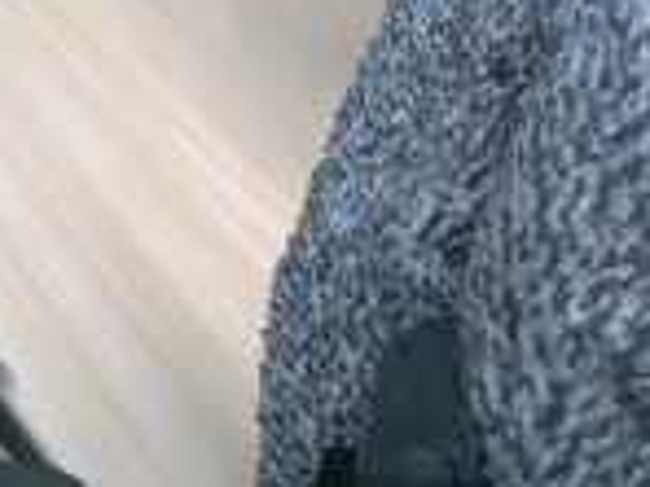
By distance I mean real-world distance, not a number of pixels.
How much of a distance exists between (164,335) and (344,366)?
18.2cm

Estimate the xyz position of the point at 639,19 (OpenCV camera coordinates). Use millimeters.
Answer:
(30, -22, 91)

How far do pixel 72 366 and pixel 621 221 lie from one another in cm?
22.0

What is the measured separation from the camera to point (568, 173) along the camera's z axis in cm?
8.7

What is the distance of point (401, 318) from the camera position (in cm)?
10.2

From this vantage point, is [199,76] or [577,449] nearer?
[577,449]

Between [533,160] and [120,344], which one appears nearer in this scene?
[533,160]

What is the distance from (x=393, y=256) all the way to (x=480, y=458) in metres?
0.028

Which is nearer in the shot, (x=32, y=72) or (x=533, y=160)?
(x=533, y=160)

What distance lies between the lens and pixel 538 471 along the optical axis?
77 mm

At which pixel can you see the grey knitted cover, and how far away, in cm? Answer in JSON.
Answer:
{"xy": [639, 133], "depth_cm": 8.6}

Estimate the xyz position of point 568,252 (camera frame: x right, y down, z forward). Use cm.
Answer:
(2.2, 0.1, 8.4)

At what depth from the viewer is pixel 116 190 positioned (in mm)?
317

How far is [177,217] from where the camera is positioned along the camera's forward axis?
304 millimetres

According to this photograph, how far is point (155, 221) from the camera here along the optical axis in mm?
306

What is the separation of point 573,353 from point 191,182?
0.243m

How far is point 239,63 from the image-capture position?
34.2cm

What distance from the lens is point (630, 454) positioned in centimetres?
7.5
